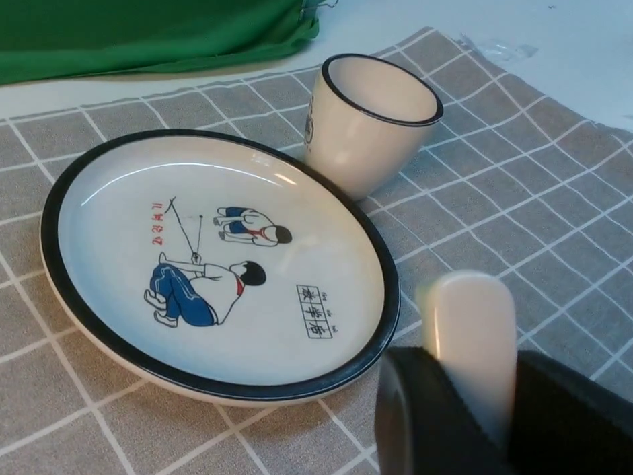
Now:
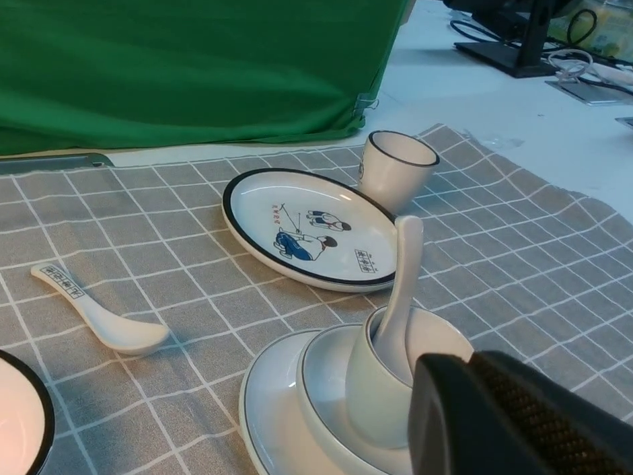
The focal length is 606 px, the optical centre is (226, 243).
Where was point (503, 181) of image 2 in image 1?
[519, 118]
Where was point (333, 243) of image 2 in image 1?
[260, 276]
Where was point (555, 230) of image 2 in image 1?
[600, 198]
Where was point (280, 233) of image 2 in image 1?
[160, 268]
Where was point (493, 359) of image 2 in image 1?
on the gripper
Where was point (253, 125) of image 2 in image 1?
[133, 44]
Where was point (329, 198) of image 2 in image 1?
[257, 179]
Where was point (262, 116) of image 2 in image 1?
[146, 27]
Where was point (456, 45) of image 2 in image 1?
out of view
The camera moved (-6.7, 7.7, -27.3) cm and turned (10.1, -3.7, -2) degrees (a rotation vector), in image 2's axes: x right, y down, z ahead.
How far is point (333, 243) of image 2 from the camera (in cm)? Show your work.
In image 1: (260, 276)
Lens distortion: small
Without the rotation = (260, 276) rotated by (-10.1, 3.7, 2) degrees = (298, 388)
Disparity in y = 388 − 243 = 145 px
Pixels from centre = 388 − 243 = 145 px
Depth = (focal length × move down − pixels from centre × move ahead) ÷ disparity = (606 × 7.7 − 145 × (-27.3)) ÷ 145 = (4666.2 − (-3958.5)) ÷ 145 = 8624.7 ÷ 145 = 59.5 cm
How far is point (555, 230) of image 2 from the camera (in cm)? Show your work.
In image 1: (600, 198)
Lens distortion: small
Without the rotation = (600, 198) rotated by (-10.1, 3.7, 2) degrees = (658, 320)
Disparity in x = 658 − 555 = 103 px
Pixels from centre = 658 − 226 = 432 px
Depth = (focal length × move right − pixels from centre × move ahead) ÷ disparity = (606 × (-6.7) − 432 × (-27.3)) ÷ 103 = (-4060.2 − (-11793.6)) ÷ 103 = 7733.4 ÷ 103 = 75.1 cm
